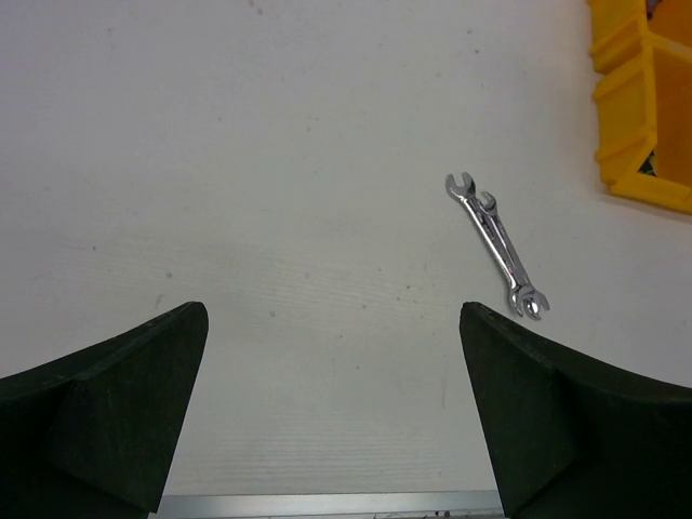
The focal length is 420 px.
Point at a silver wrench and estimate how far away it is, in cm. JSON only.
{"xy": [524, 297], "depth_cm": 44.9}
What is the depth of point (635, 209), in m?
0.541
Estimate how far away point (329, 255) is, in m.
0.395
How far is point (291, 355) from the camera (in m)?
0.365
